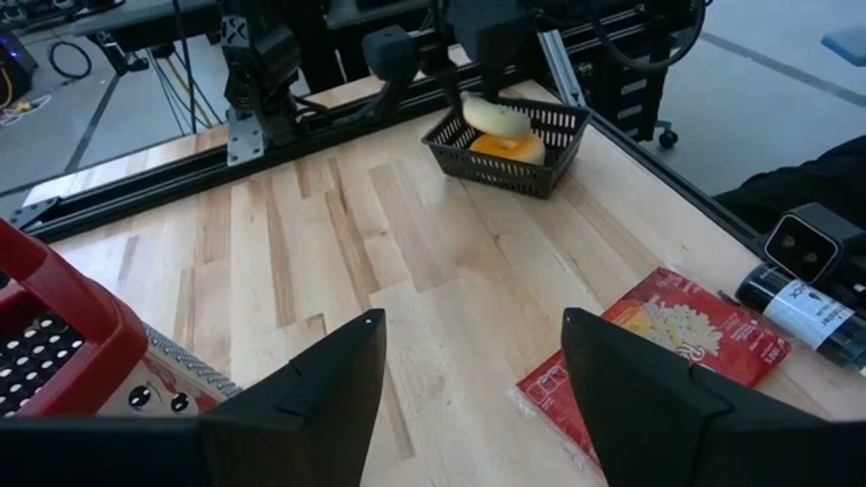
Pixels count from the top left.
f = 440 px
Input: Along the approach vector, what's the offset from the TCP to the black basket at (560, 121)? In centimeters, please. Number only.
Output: 41.0
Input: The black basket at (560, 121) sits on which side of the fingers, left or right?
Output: right
